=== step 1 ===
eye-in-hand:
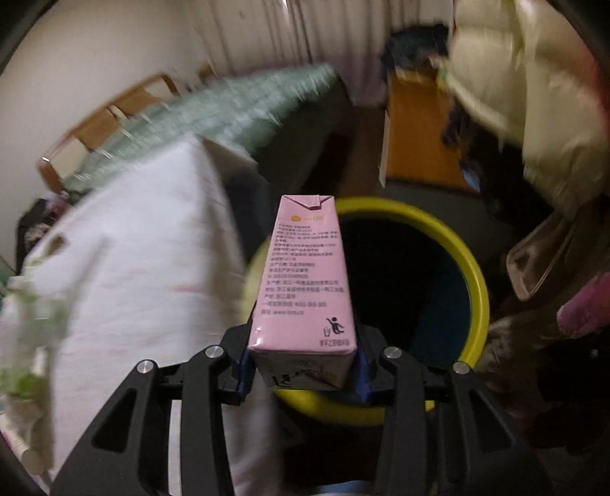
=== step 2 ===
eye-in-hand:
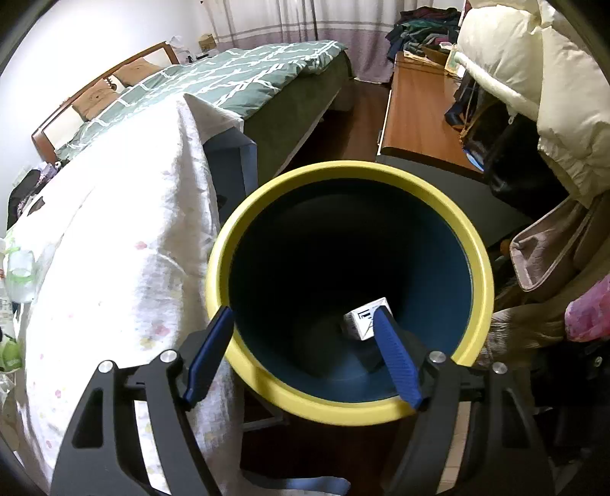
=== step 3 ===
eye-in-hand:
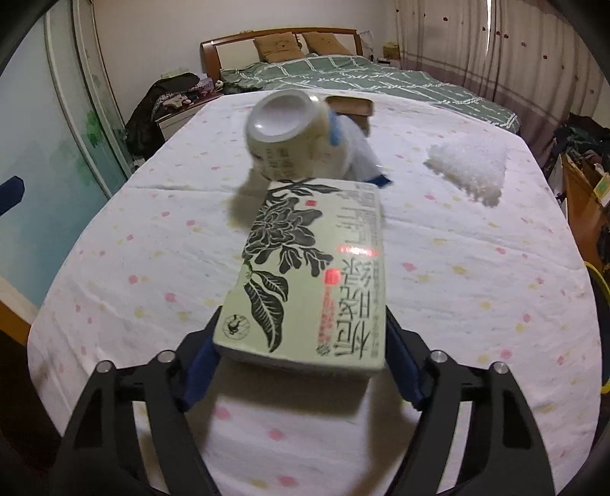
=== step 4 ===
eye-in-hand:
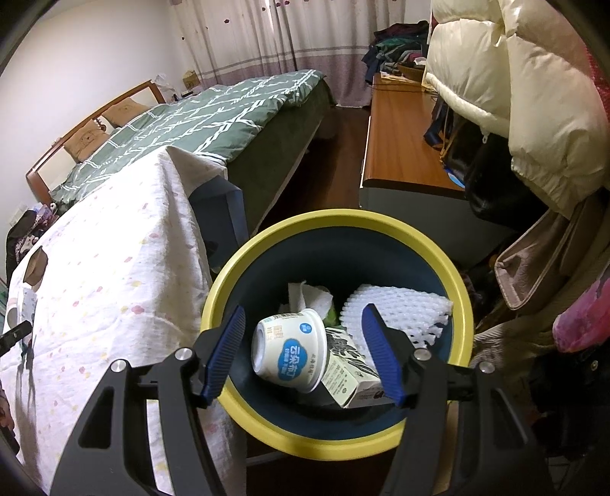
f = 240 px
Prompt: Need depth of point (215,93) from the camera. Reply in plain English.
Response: It's 1.620m away.

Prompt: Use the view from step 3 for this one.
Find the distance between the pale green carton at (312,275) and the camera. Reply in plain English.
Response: Close to 0.104m.

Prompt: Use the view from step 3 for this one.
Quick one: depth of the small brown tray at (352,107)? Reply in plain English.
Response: Around 0.267m.

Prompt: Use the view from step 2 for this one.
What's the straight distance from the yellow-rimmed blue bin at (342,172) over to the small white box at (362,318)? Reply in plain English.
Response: Somewhere around 0.170m.

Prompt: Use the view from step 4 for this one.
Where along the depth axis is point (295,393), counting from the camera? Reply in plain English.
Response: It's 0.218m away.

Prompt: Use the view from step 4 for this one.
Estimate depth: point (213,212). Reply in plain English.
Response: Somewhere near 0.477m.

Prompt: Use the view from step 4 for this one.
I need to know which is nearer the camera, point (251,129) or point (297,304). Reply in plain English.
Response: The closer one is point (297,304).

